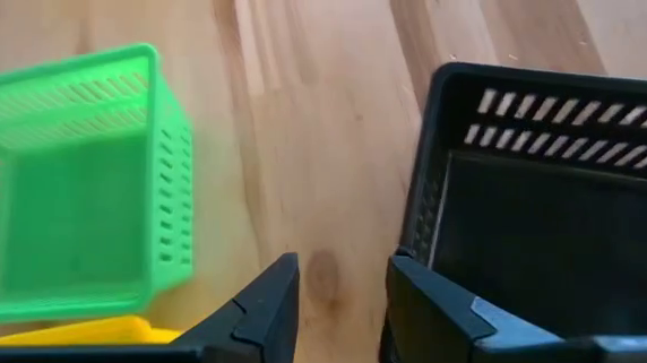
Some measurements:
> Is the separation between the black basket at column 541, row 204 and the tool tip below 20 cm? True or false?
True.
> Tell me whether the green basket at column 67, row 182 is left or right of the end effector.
It's left for the green basket at column 67, row 182.
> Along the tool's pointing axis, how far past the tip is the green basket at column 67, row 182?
About 0.110 m along the axis.
